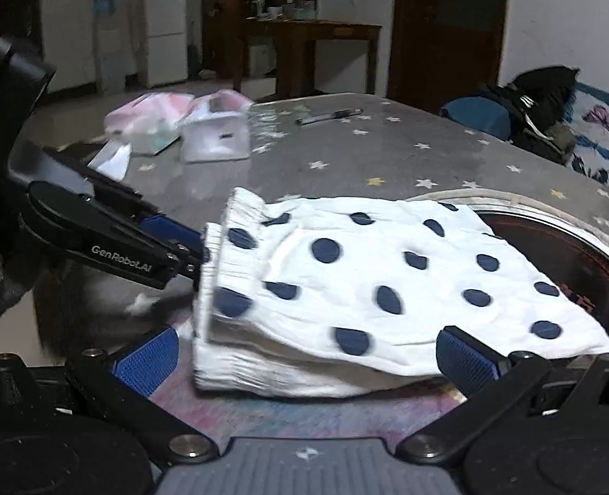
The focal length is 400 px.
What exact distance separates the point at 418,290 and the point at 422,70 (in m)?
2.78

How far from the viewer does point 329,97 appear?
795mm

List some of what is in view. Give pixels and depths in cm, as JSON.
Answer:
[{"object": "inset", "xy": [592, 273], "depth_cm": 30.8}]

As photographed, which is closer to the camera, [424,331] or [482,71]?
[424,331]

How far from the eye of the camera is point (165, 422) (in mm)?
64

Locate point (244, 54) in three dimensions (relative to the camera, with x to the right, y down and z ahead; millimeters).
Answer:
(-625, -1994, 3789)

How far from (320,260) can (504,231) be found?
22.9 cm

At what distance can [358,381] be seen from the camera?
195 millimetres

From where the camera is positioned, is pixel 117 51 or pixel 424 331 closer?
pixel 424 331

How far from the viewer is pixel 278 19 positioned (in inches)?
102.68

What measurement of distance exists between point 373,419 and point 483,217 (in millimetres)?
276

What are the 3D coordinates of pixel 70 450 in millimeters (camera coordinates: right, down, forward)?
(-37, 32, 50)

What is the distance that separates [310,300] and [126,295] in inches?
5.66

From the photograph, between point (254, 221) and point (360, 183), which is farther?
point (360, 183)

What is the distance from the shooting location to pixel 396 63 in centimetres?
258.2

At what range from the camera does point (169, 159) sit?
1.592 ft

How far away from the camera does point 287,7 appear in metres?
2.62

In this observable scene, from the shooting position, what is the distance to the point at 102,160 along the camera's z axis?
433 mm
